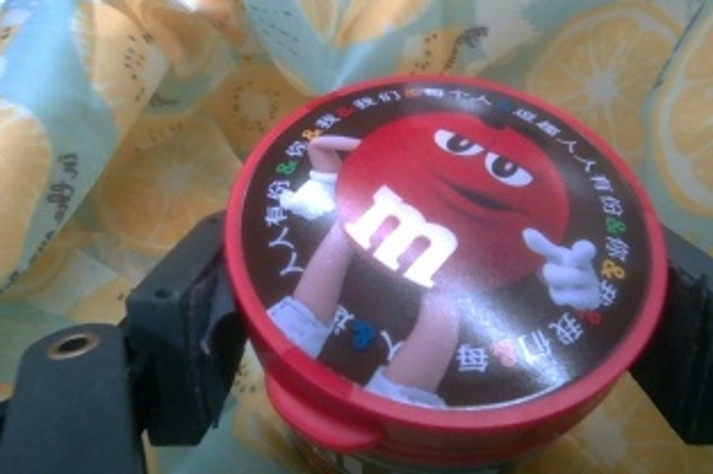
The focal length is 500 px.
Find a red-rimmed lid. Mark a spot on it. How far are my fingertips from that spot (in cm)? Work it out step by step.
Where the fingertips would meet: at (416, 229), depth ≈ 11.2 cm
Red-rimmed lid: at (447, 260), depth ≈ 7.1 cm
Forward = object depth - fingertip depth = 7.1 - 11.2 = -4.1 cm
Right of the fingertips ≈ 0.1 cm
Down from the fingertips ≈ 0.2 cm
Straight-line distance = sqrt(forward^2 + right^2 + down^2) = sqrt((-4.1)^2 + 0.1^2 + 0.2^2) = 4.1 cm
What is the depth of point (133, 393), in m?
0.062
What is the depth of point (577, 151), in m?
0.087
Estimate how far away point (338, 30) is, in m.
0.147
